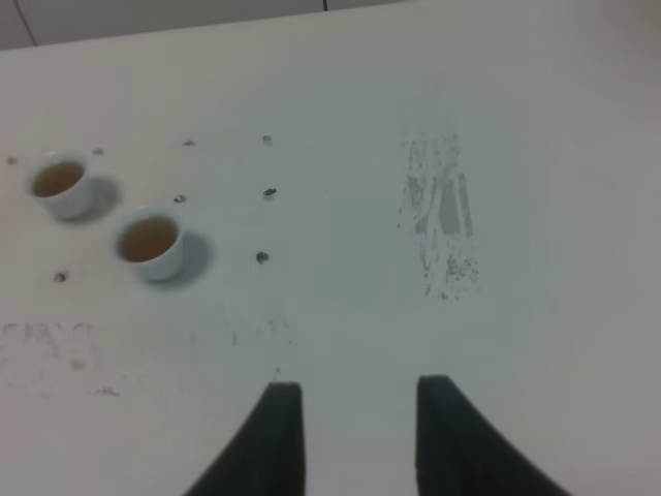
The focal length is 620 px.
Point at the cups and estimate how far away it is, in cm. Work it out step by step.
Pixel: (62, 185)
Edge pixels: (52, 152), (64, 219)
Apparent size = sqrt((64 - 52)**2 + (219 - 152)**2) = 68 px
Actual size ~ 5.5 cm
Distance from the camera = focal length * actual size / apparent size = 620 * 5.5 / 68 = 50.1 cm
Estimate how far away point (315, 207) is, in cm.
50.4
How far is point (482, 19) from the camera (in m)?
0.643
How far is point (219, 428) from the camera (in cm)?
39.3
